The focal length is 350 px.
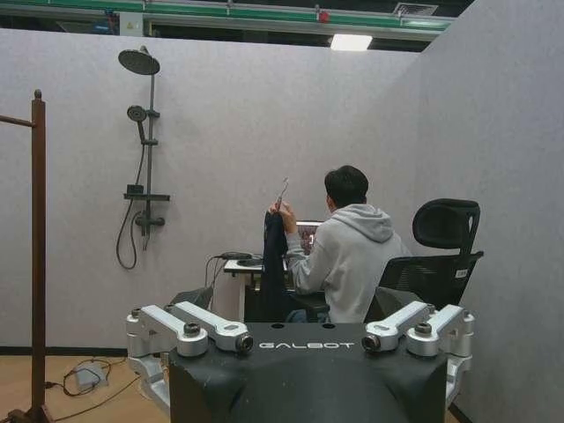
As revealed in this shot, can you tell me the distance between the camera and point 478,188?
1730 millimetres

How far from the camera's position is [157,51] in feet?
7.69

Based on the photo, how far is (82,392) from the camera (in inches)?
76.56

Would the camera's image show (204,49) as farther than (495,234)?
Yes

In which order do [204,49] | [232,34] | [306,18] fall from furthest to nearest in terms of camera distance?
1. [232,34]
2. [306,18]
3. [204,49]

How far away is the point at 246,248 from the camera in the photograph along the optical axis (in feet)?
7.93

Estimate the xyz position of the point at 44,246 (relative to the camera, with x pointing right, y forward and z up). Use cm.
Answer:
(-104.8, 153.4, -14.1)

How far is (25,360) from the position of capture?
2300mm

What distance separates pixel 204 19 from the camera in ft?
12.98

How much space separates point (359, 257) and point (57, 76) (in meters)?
2.34

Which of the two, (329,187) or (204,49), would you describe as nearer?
(329,187)

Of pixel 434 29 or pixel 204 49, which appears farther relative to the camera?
pixel 434 29

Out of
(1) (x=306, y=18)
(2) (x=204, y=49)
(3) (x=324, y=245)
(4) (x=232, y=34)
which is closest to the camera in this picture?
(3) (x=324, y=245)

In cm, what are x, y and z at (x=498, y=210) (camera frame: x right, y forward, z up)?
(100.3, 157.4, 2.1)

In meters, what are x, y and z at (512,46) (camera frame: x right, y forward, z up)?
(1.040, 1.532, 0.752)

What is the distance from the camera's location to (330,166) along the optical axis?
2393mm

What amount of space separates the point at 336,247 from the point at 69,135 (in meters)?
2.04

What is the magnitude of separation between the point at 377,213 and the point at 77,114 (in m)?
2.11

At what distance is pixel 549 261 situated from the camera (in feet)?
4.24

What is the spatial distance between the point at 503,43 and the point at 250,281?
5.915 feet

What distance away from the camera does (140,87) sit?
2347 mm

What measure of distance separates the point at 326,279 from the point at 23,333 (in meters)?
2.27
